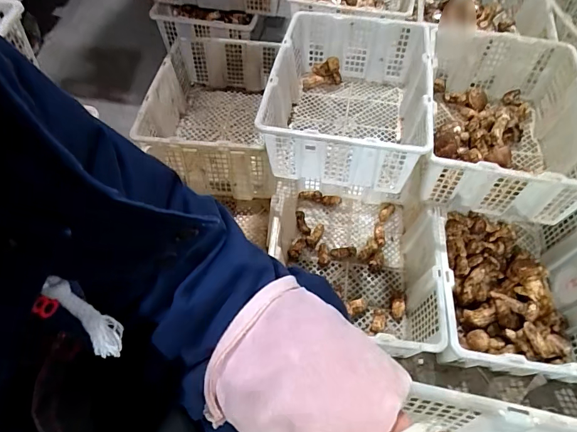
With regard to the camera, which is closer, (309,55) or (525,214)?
(525,214)

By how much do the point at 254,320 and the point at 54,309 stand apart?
0.139 m

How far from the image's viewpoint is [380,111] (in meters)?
1.070

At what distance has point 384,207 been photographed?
1091mm

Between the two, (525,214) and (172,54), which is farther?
(172,54)

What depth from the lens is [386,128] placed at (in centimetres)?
102.1

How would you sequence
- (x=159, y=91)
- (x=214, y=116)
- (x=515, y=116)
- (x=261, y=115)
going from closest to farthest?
(x=261, y=115) → (x=515, y=116) → (x=159, y=91) → (x=214, y=116)

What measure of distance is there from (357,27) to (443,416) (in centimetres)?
94.1

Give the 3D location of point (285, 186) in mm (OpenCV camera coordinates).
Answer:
(-6, -70, 939)

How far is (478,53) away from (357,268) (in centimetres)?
65.9

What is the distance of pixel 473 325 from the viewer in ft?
2.884

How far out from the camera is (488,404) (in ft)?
1.493

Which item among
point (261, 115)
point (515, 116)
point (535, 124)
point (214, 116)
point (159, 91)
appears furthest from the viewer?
point (214, 116)

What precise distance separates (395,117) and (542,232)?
51.0 centimetres

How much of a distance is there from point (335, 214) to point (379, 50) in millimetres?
464

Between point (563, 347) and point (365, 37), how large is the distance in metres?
0.884

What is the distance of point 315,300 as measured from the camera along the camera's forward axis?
0.333 meters

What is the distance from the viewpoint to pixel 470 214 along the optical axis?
104.2 cm

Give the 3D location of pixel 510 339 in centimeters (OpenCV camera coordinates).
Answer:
(48.8, 27.2, 86.1)

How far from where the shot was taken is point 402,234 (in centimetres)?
104.8

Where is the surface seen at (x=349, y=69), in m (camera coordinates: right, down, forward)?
(0.177, -0.425, 1.146)

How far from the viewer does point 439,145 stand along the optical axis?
2.956 ft

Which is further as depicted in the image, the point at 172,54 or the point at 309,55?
the point at 172,54
